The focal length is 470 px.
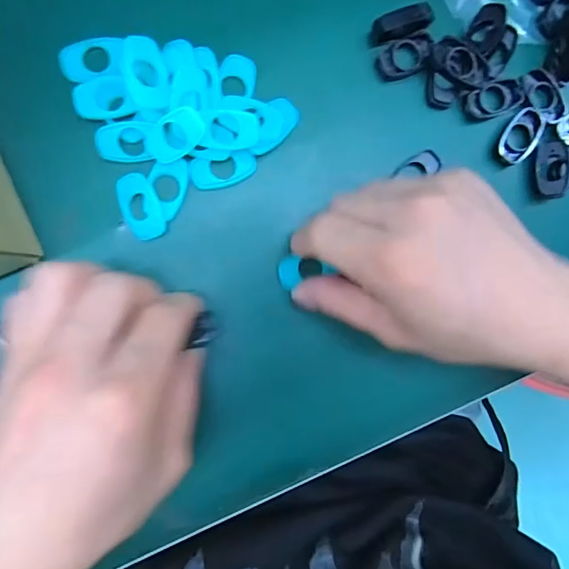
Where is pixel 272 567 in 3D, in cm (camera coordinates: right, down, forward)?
(-0.7, 17.3, 28.8)

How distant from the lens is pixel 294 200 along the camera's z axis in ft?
0.865

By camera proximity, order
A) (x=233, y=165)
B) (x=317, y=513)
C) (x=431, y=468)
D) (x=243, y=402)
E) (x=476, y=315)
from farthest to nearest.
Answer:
(x=431, y=468), (x=317, y=513), (x=243, y=402), (x=233, y=165), (x=476, y=315)

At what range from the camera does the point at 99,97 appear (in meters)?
0.233

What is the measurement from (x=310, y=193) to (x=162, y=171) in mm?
79

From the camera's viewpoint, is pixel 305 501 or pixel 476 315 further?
pixel 305 501

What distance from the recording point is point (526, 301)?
19.2 centimetres

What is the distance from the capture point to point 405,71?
0.250m

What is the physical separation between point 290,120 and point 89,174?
4.09 inches

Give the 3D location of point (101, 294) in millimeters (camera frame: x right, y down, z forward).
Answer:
(-71, 4, 187)

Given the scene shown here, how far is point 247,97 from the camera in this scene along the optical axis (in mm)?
242

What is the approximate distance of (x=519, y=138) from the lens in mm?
257

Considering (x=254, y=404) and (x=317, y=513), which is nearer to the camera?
(x=254, y=404)

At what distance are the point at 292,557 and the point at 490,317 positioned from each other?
20.7 centimetres

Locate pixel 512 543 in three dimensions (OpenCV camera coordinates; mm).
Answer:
(146, 166, 295)

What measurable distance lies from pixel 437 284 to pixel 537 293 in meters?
0.050

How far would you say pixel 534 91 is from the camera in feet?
0.839

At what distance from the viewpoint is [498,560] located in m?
0.292

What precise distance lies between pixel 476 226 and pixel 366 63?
120mm

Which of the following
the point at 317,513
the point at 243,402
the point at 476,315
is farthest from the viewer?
the point at 317,513

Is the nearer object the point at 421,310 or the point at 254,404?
the point at 421,310

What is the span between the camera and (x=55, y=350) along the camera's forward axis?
17.7 centimetres
